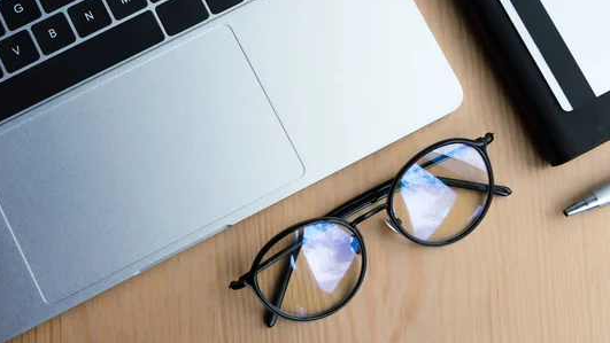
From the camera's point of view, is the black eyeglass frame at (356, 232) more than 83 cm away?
nope
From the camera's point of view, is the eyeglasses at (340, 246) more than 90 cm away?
nope
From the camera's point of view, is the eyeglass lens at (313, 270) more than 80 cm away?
nope
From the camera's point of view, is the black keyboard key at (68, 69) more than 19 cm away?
yep
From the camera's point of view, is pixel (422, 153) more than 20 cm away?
yep
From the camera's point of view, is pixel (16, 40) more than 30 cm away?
yep
